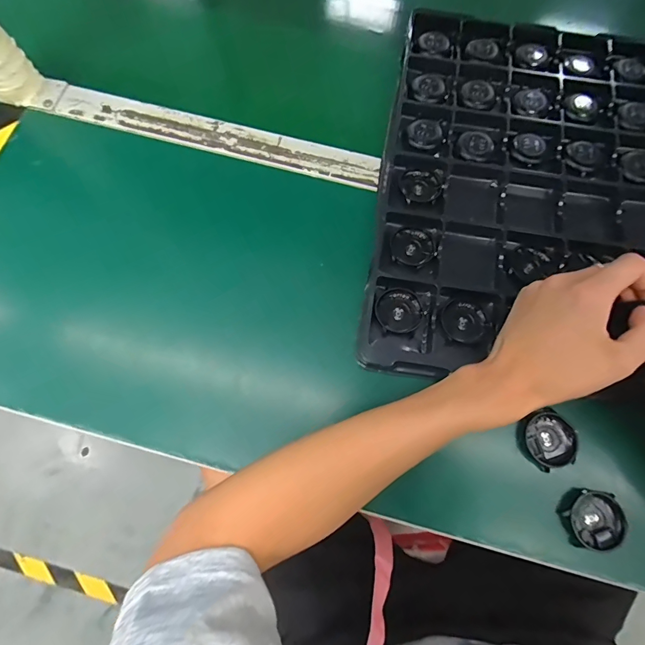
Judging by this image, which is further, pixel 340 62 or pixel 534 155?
pixel 340 62

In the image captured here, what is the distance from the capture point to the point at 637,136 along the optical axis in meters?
0.390

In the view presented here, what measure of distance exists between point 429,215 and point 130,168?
73.9cm

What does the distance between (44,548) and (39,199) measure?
87.4cm

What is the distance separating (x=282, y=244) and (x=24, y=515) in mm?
978

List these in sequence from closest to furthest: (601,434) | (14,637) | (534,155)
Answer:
1. (601,434)
2. (534,155)
3. (14,637)

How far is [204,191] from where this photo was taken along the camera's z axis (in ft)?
2.849

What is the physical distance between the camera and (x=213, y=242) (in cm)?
92.3

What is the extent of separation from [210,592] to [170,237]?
0.832m

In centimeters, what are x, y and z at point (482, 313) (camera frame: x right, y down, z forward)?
(14.9, -0.9, 34.3)

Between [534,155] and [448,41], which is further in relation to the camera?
[448,41]

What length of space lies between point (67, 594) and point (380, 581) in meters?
0.963

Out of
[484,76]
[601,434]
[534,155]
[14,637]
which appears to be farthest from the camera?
[14,637]

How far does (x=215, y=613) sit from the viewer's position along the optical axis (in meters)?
0.221

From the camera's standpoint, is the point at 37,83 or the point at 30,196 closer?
the point at 37,83

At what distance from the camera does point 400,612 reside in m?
0.472

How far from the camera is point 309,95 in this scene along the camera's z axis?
924mm

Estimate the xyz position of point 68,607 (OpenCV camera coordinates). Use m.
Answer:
(-0.634, 0.715, 1.009)

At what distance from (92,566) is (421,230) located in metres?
1.186

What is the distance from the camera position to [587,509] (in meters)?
0.311

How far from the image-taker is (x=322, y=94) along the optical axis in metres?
0.905

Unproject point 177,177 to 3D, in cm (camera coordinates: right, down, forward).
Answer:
(-31.7, -32.1, 85.7)

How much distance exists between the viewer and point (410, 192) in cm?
38.8
